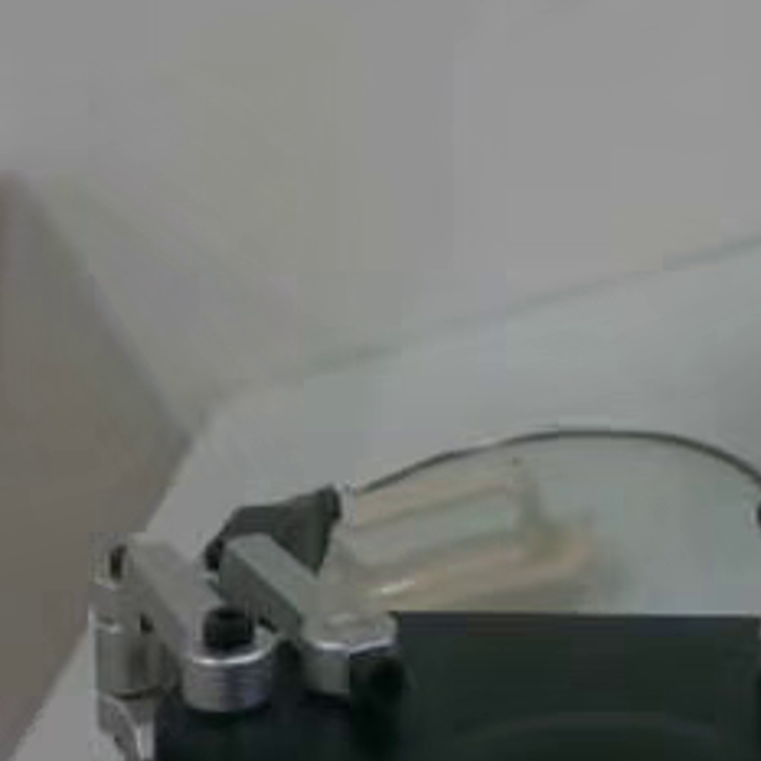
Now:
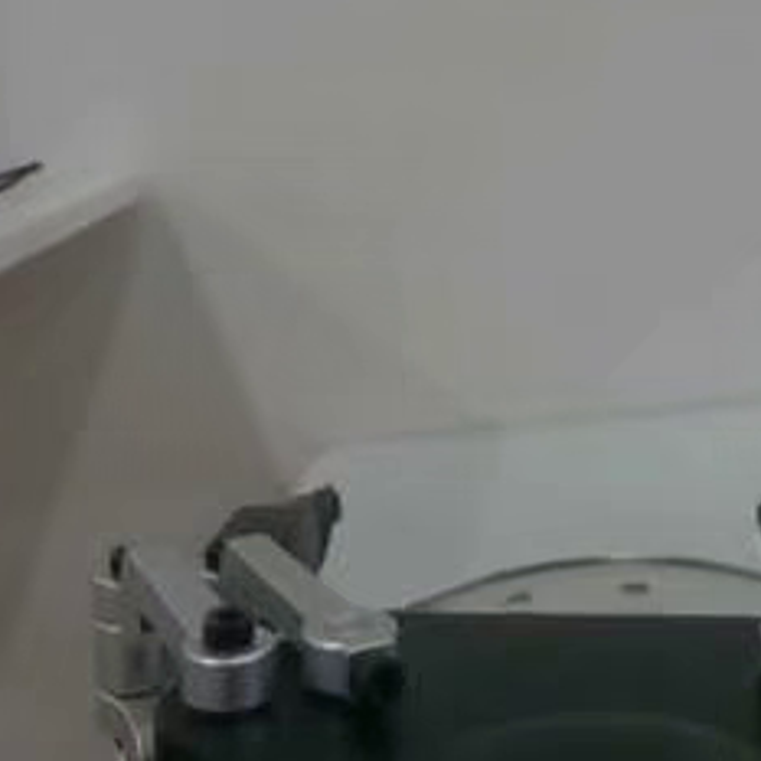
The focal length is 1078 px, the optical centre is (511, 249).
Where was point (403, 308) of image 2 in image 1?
[273, 248]
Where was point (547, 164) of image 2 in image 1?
[387, 86]
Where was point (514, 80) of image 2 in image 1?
[341, 7]
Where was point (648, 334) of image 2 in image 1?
[512, 235]
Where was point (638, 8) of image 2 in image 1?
out of view
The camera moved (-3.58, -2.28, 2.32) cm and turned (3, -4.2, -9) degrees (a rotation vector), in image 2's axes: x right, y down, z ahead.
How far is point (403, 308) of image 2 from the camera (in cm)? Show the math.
Match in image 1: (273, 248)
Lens distortion: small
With the camera's turn undone = (273, 248) rotated by (-3, 4.2, 9) degrees = (353, 273)
Disparity in x = 353 - 403 = -50 px
Pixels from centre = 353 - 511 = -158 px
Depth = (focal length × move right - pixels from centre × move ahead) / disparity = (1078 × (-3.58) - (-158) × 2.32) / (-50) = (-3859.24 - (-366.56)) / (-50) = -3492.68 / (-50) = 69.9 cm
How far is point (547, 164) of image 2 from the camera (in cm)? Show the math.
Match in image 1: (387, 86)
Lens distortion: small
With the camera's turn undone = (387, 86) rotated by (-3, 4.2, 9) degrees = (489, 133)
Disparity in x = 489 - 547 = -58 px
Pixels from centre = 489 - 511 = -22 px
Depth = (focal length × move right - pixels from centre × move ahead) / disparity = (1078 × (-3.58) - (-22) × 2.32) / (-58) = (-3859.24 - (-51.04)) / (-58) = -3808.2 / (-58) = 65.7 cm
